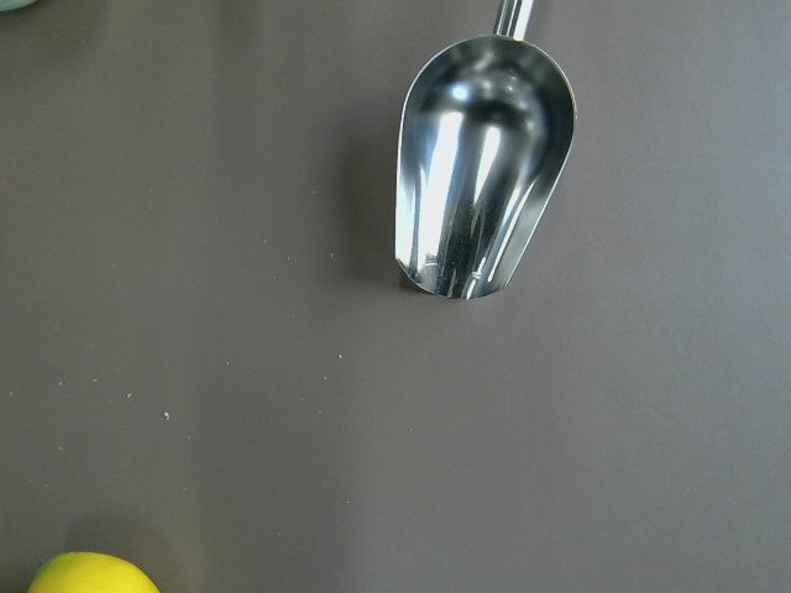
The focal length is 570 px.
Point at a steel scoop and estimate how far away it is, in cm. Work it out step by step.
Position in the image: (490, 111)
Edge pixels: (399, 138), (566, 157)
Size in pixels = √((566 − 399)² + (157 − 138)²) = 168 px
Real size ≈ 9.4 cm
Distance = focal length × real size / size in pixels = 570 × 9.4 / 168 = 31.9 cm
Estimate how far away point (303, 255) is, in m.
0.356
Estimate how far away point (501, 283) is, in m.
0.328
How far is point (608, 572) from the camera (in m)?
0.327
